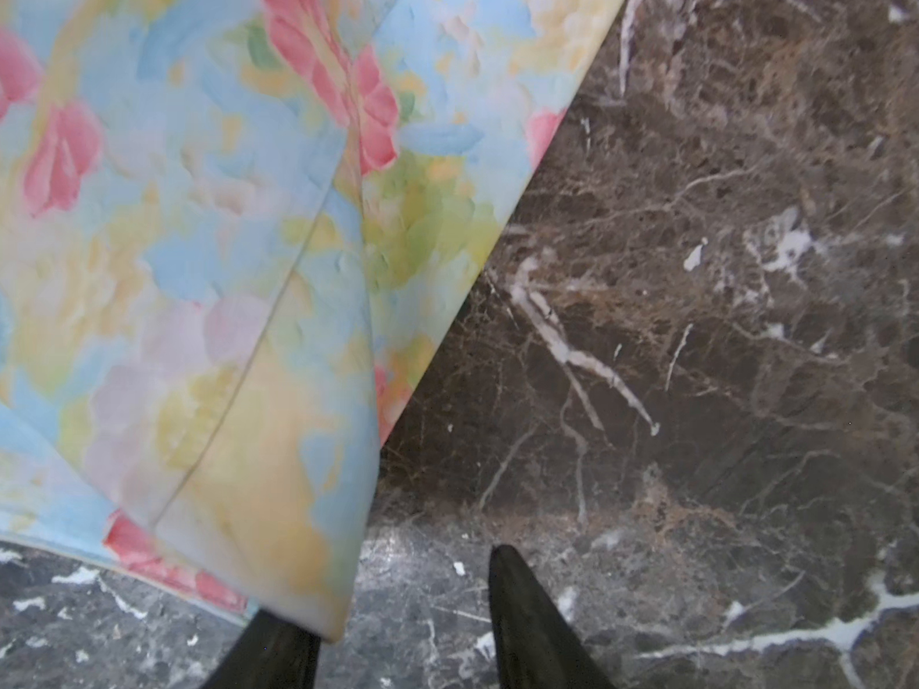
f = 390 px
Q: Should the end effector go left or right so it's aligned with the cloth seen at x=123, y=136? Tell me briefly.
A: Left.
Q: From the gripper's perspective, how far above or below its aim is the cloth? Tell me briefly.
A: Just 8.8 cm up.
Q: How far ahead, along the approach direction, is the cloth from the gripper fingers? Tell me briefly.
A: Around 4.7 cm to go.
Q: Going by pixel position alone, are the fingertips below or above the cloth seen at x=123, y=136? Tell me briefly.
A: In the image, the fingertips are below the cloth seen at x=123, y=136.
